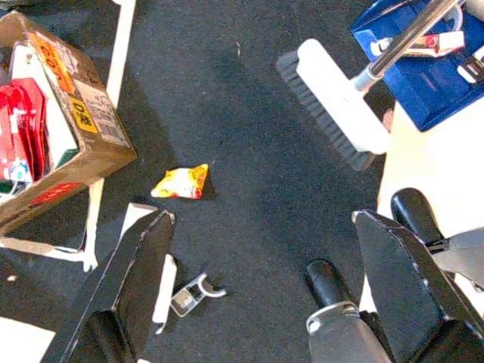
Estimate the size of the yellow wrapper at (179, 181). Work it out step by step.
Real size ≈ 9.9 cm
Edge pixels: (159, 181), (205, 181)
Size in pixels = 205 - 159 = 46 px
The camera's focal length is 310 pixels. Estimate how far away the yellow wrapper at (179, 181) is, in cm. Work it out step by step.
Depth = focal length * real size / size in pixels = 310 * 9.9 / 46 = 66.7 cm
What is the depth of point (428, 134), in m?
0.620
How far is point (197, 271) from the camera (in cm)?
68.5
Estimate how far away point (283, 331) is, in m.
0.655
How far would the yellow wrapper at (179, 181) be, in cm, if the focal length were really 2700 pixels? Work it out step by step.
Depth = focal length * real size / size in pixels = 2700 * 9.9 / 46 = 581.1 cm
